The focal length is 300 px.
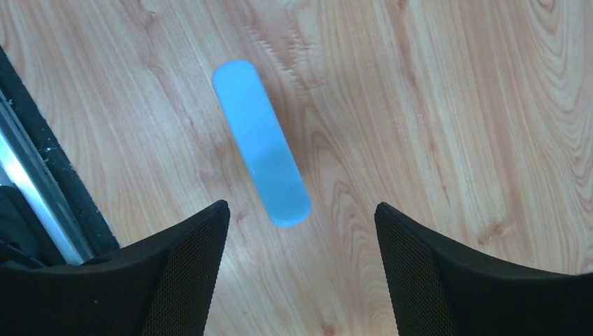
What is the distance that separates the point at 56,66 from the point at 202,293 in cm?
18.2

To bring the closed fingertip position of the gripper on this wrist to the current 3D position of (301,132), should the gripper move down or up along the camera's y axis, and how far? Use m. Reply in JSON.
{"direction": "up", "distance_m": 0.047}

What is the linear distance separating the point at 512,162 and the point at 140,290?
11.35 inches

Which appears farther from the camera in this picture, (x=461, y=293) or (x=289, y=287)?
(x=289, y=287)

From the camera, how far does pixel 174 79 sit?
8.00 inches

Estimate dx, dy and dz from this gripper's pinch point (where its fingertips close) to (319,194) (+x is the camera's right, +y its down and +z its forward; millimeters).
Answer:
(14, -1, 86)

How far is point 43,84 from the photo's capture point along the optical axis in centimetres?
19.2

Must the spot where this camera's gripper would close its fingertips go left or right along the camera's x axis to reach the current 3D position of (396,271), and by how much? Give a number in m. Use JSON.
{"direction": "right", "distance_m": 0.037}

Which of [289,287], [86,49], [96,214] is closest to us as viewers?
[86,49]

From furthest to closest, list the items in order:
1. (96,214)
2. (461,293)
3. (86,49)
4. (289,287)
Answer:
(289,287), (96,214), (86,49), (461,293)

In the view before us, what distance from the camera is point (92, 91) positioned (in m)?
0.197

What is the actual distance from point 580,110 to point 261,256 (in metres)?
0.296

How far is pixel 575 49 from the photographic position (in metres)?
0.243

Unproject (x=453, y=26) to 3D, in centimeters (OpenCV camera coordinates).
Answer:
(11.4, -10.8, 22.5)

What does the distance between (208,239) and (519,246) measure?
11.26 inches

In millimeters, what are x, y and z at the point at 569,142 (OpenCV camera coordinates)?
(233, -25, 260)

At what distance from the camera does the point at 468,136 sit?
0.802 feet

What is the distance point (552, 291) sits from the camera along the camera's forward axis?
45 mm

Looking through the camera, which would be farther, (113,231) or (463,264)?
(113,231)

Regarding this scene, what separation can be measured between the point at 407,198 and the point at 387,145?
48 mm

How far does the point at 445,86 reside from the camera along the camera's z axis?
9.17 inches

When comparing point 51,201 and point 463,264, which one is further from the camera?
point 51,201

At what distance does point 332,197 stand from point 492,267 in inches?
6.54

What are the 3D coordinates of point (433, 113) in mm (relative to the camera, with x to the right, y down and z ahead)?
(103, -45, 236)

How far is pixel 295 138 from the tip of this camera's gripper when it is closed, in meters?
0.086

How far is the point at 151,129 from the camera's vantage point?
20.7 cm

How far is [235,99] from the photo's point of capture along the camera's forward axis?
6.85 inches
